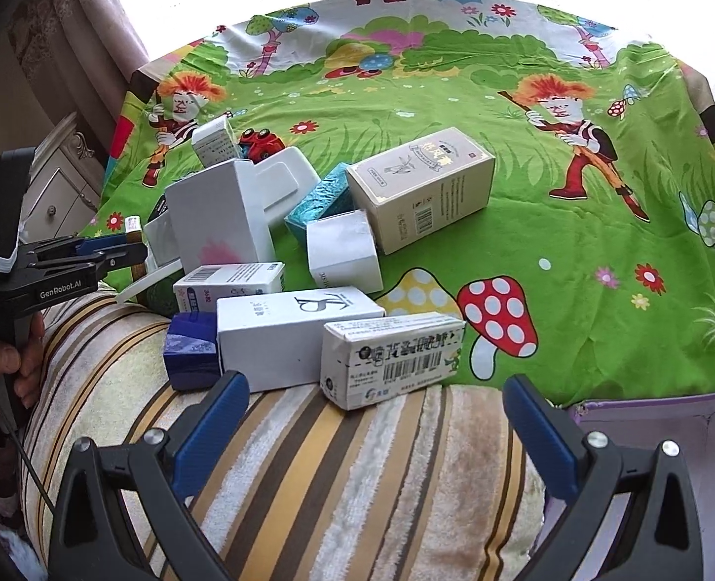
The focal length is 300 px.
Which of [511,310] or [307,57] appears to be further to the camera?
[307,57]

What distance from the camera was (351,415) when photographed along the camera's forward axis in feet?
0.41

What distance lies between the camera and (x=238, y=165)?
182 millimetres

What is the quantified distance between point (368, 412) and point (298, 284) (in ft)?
0.40

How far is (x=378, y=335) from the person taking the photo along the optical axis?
0.409 feet

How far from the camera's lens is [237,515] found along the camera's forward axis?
0.09 m

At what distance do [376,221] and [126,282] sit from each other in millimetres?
282

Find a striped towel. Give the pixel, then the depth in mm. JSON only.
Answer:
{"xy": [352, 475], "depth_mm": 99}

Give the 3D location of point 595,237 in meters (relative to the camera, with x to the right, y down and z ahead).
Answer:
(0.194, -0.042, 0.189)

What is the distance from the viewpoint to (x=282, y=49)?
43.5cm

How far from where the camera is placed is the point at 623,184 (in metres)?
0.21

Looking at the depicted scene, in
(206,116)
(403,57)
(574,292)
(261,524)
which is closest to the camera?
(261,524)

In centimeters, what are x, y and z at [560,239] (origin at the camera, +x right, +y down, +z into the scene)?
(15.8, -3.9, 19.6)

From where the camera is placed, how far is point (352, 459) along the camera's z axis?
10.5 centimetres

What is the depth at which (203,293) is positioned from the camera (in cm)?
16.8

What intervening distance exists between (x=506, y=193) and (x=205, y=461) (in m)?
0.27

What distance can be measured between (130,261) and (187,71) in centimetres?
43.6

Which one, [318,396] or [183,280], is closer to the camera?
[318,396]
